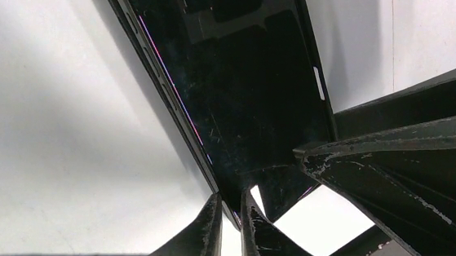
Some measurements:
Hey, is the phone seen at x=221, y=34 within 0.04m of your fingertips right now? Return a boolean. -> false
